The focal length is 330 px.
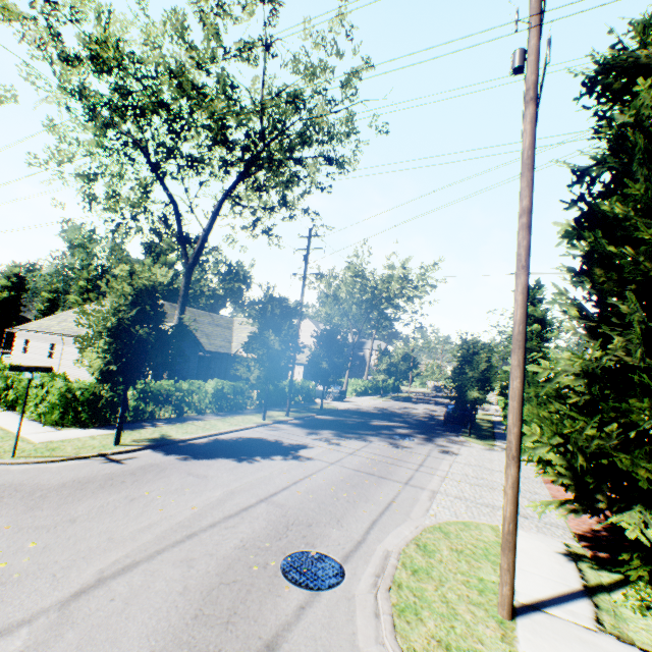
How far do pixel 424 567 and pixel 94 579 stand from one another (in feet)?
17.8

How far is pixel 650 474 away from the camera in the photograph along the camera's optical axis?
16.3 feet

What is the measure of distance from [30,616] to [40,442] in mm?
8066

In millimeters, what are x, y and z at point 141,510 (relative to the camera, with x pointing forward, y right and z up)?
(6992, -3966, -3966)

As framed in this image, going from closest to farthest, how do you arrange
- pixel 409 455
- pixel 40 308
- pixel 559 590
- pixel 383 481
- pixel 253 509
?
1. pixel 559 590
2. pixel 253 509
3. pixel 383 481
4. pixel 409 455
5. pixel 40 308

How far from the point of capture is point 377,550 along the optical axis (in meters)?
6.59

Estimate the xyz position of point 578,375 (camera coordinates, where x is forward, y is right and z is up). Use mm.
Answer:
(6969, 5390, -1056)

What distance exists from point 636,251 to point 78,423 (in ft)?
55.9

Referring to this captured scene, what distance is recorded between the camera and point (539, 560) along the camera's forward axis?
22.0ft

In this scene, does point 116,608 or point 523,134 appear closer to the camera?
point 116,608

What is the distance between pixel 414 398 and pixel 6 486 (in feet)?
145

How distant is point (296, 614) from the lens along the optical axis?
4645mm

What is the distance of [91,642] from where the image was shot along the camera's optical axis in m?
3.87

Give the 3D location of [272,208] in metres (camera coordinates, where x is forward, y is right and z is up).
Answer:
(22.02, -3.61, 7.95)

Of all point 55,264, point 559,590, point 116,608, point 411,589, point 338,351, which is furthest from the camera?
point 55,264

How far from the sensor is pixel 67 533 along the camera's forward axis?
5914mm

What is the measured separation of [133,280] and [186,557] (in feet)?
28.1

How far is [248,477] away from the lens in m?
9.63

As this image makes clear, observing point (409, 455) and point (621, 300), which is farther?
point (409, 455)

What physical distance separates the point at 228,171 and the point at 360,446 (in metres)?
17.4

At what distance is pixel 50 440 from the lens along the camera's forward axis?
1055cm

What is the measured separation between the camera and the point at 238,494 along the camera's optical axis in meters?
8.39

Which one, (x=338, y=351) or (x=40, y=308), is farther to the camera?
(x=40, y=308)
